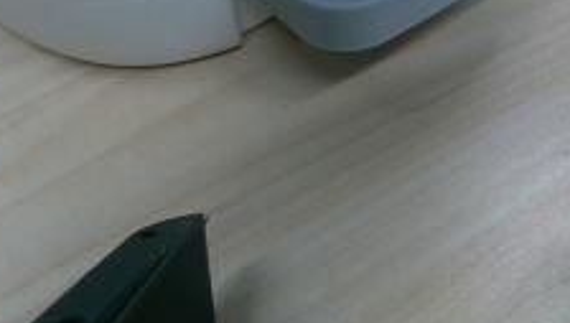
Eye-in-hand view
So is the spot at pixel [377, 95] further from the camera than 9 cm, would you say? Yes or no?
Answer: yes
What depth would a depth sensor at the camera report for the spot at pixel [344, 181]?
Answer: 12.1 cm
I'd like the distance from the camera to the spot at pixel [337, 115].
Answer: 13.2 cm
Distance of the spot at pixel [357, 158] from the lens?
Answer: 12.4 cm
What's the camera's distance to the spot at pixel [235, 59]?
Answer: 14.6 cm
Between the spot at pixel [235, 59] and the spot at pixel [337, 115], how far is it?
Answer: 3.2 cm
